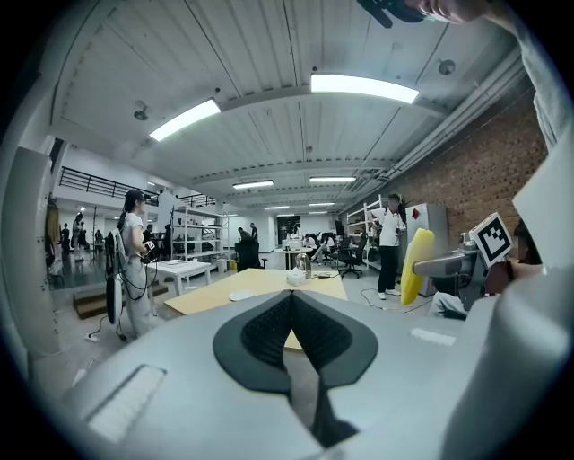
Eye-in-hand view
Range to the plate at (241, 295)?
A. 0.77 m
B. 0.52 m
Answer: A
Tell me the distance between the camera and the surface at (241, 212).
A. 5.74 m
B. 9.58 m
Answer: A
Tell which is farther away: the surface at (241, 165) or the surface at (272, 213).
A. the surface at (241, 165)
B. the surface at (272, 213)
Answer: B
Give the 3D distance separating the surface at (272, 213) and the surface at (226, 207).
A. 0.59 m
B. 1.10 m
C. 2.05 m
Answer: C
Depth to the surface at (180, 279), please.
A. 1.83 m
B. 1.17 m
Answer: B
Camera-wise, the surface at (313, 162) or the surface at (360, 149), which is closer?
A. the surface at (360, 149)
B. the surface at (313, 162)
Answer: A
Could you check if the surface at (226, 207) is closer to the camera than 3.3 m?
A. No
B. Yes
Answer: A
